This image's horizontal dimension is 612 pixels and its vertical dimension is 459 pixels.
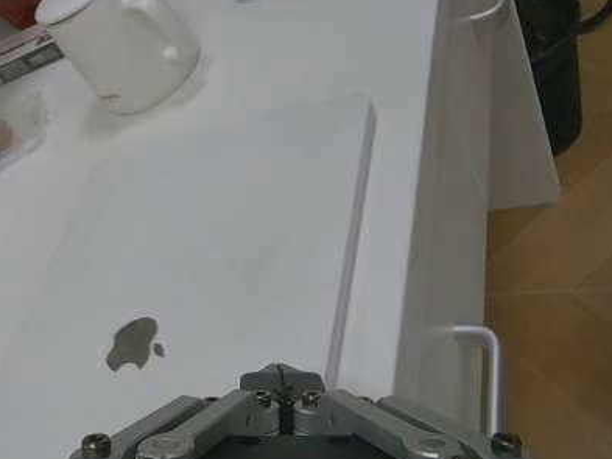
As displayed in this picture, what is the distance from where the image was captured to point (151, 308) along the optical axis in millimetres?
320

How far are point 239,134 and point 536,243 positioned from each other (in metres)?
0.922

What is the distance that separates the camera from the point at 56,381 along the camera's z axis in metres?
0.316

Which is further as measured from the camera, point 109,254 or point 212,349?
point 109,254

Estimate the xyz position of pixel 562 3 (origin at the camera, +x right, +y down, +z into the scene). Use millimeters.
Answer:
(475, -421, 1196)

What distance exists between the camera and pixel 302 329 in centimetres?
27.1

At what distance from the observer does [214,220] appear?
1.125ft

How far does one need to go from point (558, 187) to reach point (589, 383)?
38.1 cm

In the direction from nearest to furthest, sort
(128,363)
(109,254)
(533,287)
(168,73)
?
(128,363) < (109,254) < (168,73) < (533,287)

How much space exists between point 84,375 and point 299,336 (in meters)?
0.124

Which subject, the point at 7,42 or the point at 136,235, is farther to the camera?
the point at 7,42

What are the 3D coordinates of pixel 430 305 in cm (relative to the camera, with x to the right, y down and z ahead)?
(6.0, 3.8, 30.8)

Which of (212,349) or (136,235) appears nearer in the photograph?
(212,349)

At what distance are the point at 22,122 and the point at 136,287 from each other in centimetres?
30.5

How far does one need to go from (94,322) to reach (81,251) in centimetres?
6.6

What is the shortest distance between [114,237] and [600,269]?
960 mm

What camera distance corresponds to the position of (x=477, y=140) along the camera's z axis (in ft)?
1.517

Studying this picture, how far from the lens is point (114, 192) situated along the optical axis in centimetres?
40.6

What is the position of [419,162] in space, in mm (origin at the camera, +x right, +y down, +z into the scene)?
(56, -34, 315)

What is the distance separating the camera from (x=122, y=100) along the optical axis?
461 mm

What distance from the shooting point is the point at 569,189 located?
1228 mm

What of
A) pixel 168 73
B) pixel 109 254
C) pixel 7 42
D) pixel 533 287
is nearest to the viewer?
pixel 109 254

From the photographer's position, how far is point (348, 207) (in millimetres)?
305
